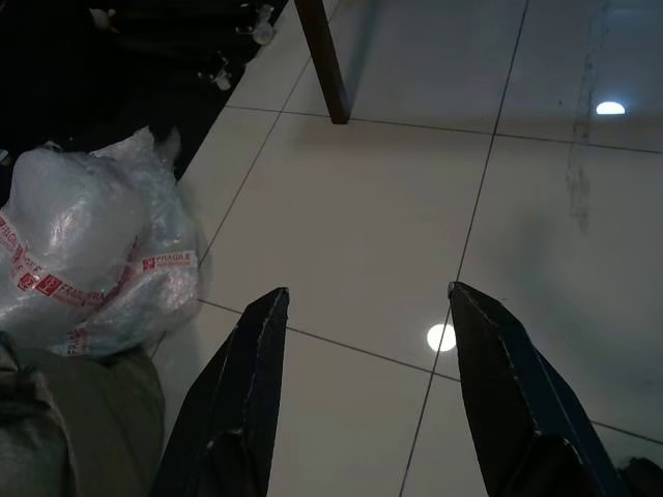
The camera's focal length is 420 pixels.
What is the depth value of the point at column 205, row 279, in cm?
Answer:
92.8 centimetres
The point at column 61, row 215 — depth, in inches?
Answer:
29.0 inches
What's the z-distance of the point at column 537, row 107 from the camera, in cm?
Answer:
95.0 centimetres
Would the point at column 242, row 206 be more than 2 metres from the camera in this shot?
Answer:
No
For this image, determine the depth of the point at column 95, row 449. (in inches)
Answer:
24.2 inches
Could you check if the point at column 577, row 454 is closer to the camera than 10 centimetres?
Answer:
Yes
